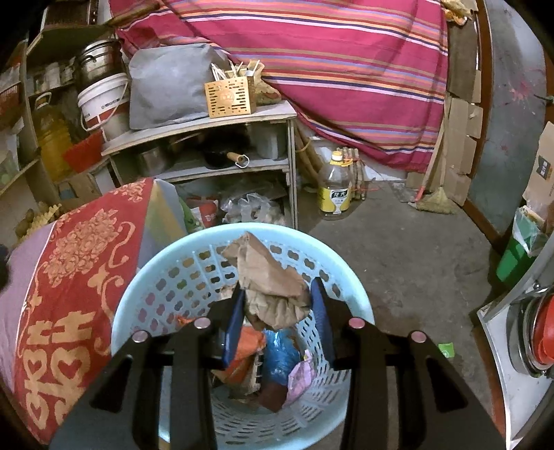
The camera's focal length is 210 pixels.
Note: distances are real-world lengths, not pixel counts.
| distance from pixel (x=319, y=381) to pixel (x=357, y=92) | 110.0 centimeters. |
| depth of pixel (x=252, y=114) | 61.4 centimeters. |
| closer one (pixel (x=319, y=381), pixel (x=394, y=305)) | Pixel (x=319, y=381). |
